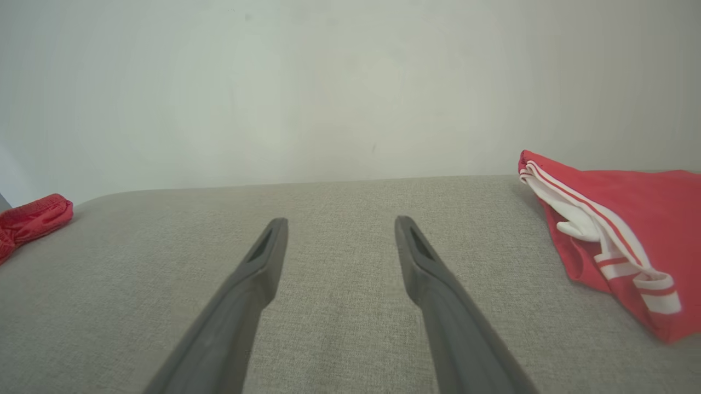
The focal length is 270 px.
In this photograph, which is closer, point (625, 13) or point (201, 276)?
point (201, 276)

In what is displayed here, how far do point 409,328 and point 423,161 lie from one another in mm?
385

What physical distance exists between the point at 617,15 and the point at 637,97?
121 mm

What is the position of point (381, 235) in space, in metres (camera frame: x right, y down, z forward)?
(0.027, 0.017, 0.248)

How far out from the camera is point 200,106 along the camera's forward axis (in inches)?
21.01

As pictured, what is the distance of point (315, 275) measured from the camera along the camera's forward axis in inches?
8.46

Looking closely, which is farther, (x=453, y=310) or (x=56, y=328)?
(x=56, y=328)

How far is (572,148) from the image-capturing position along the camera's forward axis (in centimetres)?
42.9

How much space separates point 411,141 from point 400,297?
0.361 metres

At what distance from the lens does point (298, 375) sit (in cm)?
15.1

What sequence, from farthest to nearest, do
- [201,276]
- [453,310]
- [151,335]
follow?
1. [201,276]
2. [151,335]
3. [453,310]

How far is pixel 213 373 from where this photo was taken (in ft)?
0.180

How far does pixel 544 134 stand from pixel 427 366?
1.469ft

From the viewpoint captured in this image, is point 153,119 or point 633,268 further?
point 153,119

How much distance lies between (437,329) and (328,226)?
0.689 feet

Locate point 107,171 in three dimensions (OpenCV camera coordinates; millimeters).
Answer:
(-647, -118, 681)

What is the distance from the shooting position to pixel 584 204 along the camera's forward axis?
0.199m

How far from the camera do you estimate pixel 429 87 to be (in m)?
0.433

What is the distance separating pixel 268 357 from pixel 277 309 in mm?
35

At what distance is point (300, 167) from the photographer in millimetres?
555

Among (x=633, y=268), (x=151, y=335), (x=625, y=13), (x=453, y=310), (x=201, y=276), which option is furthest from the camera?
(x=625, y=13)

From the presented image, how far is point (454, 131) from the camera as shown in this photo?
18.06 inches

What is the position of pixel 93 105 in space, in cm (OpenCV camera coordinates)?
(-59.6, -25.6, 58.7)
